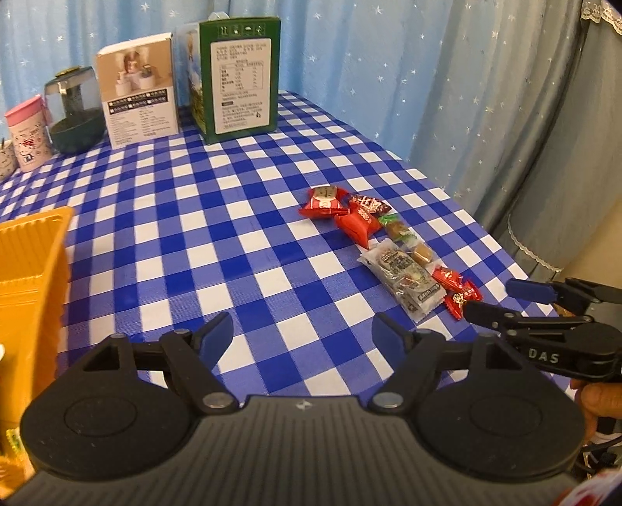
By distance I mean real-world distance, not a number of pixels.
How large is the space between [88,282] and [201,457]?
0.916ft

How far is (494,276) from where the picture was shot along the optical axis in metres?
0.288

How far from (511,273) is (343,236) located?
0.222 meters

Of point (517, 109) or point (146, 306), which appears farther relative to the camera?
point (517, 109)

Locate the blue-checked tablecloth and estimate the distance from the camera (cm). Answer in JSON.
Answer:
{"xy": [233, 241], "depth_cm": 29.5}

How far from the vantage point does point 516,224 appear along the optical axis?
988 millimetres

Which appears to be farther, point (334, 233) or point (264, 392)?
point (334, 233)

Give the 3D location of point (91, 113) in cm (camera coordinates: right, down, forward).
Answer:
(-40.7, -25.6, 40.2)

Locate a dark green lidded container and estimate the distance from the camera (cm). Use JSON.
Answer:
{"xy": [76, 113], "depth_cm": 38.3}

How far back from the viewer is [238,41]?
0.338m

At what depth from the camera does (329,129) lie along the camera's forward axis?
1.646ft

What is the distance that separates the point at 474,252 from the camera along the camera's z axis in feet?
1.031

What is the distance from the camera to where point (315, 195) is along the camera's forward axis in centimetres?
31.5

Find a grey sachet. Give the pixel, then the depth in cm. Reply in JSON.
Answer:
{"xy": [408, 280], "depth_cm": 25.1}

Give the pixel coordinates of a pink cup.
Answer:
(27, 132)

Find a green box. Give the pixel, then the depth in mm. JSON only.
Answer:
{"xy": [241, 78], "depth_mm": 383}

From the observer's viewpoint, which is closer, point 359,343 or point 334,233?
point 359,343

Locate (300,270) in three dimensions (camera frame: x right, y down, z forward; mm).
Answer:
(-2, 23, 277)

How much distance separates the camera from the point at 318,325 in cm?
23.7

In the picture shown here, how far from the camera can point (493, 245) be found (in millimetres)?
325

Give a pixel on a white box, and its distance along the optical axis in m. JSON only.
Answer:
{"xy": [138, 90], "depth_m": 0.379}

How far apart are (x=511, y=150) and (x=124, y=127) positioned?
1270 millimetres

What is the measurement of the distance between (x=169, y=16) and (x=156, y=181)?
0.430m
